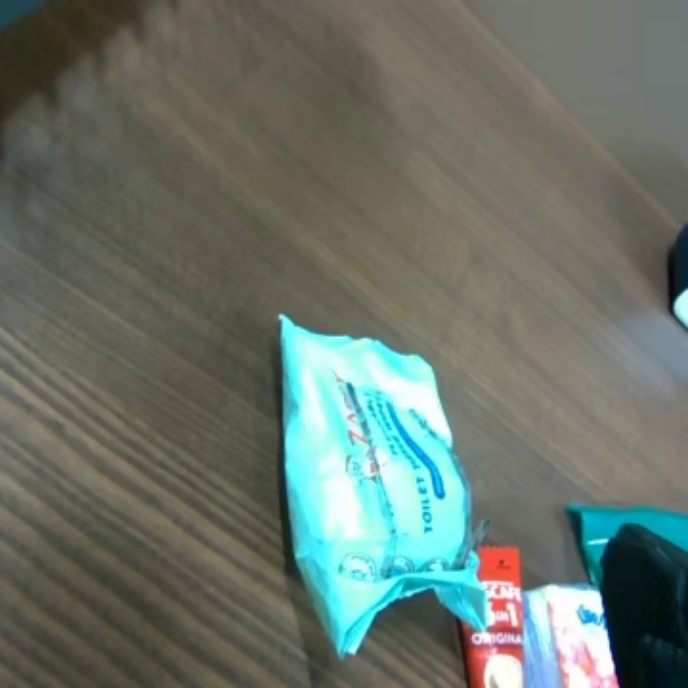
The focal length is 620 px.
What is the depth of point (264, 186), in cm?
29.7
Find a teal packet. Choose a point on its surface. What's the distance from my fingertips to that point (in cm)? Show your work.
Where the fingertips would meet: at (275, 565), depth ~ 9.5 cm
Teal packet: at (379, 490), depth ~ 20.8 cm
Ahead = object depth - fingertip depth = 20.8 - 9.5 = 11.3 cm
Right of the fingertips ~ 3.4 cm
Down from the fingertips ~ 1.5 cm
Distance = sqrt(ahead**2 + right**2 + down**2) = sqrt(11.3**2 + 3.4**2 + 1.5**2) = 11.9 cm
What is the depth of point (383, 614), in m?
0.234
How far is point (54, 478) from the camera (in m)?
0.191
